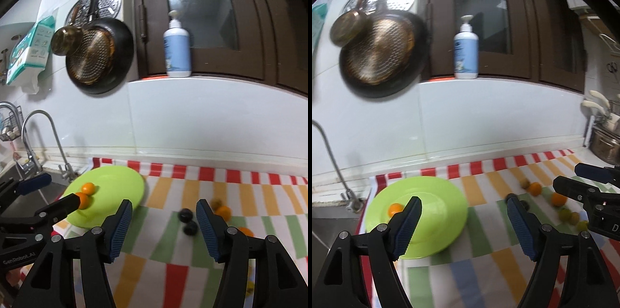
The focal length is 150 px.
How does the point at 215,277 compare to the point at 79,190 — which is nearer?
the point at 215,277

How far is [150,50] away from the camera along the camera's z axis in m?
0.334

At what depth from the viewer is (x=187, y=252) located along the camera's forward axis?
0.635ft

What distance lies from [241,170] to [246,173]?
1.7 centimetres

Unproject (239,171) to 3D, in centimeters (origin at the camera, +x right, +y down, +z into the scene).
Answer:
(22.8, 4.6, 34.1)

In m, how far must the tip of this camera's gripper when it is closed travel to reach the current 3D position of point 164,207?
0.177

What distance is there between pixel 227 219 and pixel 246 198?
0.092 meters

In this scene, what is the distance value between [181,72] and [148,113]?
0.440ft

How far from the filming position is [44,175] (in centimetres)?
15.2

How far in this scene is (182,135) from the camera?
0.367 meters

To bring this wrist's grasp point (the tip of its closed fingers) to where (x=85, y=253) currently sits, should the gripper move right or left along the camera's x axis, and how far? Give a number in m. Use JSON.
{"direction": "left", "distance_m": 0.045}

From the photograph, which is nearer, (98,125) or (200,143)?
(200,143)

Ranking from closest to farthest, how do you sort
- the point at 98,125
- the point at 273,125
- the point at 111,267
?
the point at 111,267, the point at 273,125, the point at 98,125

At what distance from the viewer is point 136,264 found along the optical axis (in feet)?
0.601

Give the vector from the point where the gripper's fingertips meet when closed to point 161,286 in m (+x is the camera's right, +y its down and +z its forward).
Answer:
(-0.003, 0.146, 0.019)

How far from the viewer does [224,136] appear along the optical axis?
33.5 centimetres

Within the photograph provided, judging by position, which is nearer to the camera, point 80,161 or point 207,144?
point 207,144

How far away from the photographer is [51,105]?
0.432 meters

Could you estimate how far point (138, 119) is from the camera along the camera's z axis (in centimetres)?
37.8

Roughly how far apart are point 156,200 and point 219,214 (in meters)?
0.137

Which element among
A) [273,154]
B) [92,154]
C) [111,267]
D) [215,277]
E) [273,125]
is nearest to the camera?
[215,277]

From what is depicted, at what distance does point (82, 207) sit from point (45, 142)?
1.540ft

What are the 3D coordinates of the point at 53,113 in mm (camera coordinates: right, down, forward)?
(-388, -159, 449)

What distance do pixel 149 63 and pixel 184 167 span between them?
0.308 m

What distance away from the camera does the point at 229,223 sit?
0.751 ft

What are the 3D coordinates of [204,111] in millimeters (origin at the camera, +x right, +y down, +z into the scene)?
(118, -102, 321)

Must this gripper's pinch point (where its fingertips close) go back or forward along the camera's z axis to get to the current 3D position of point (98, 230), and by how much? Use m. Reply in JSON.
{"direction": "back", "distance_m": 0.054}
